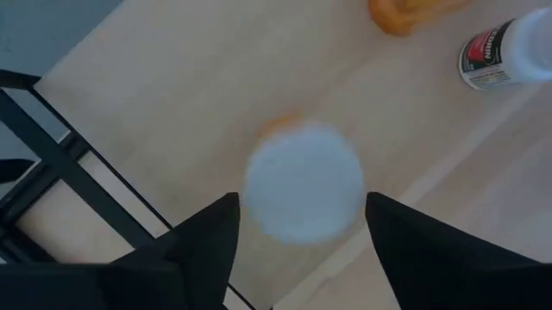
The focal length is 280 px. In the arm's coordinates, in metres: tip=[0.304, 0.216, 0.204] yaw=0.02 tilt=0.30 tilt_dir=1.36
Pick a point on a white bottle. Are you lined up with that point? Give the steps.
White bottle: at (509, 52)
Going straight down, the gripper lands at: (304, 206)
Offset right in the image: about 0.106 m
Offset up in the image: about 0.069 m
Image right, in the arm's axes = (cos(yaw), sin(yaw)) = (cos(0.02), sin(0.02)) = (1.000, 0.020)
Image up, in the arm's axes = (-sin(yaw), cos(yaw)) = (-0.020, 1.000)
Move = offset right * image right + offset up * image up = 0.106 * (1.000, 0.020) + 0.069 * (-0.020, 1.000) = (0.105, 0.071) m
New position = tip + move = (0.304, 0.216) + (0.105, 0.071) = (0.409, 0.287) m
Distance to move = sqrt(0.105^2 + 0.071^2) = 0.127 m
Lined up (within 0.02 m)? 0.127 >= 0.02, so no
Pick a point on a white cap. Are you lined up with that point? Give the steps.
White cap: at (301, 194)
Going straight down, the gripper lands at: (304, 206)
Offset right in the image: about -0.004 m
Offset up in the image: about 0.008 m
Image right, in the arm's axes = (cos(yaw), sin(yaw)) = (cos(0.02), sin(0.02)) = (1.000, 0.020)
Image up, in the arm's axes = (-sin(yaw), cos(yaw)) = (-0.020, 1.000)
Move = offset right * image right + offset up * image up = -0.004 * (1.000, 0.020) + 0.008 * (-0.020, 1.000) = (-0.004, 0.008) m
New position = tip + move = (0.304, 0.216) + (-0.004, 0.008) = (0.300, 0.224) m
Distance to move = sqrt((-0.004)^2 + 0.008^2) = 0.009 m
Lined up (within 0.02 m)? 0.009 < 0.02, so yes
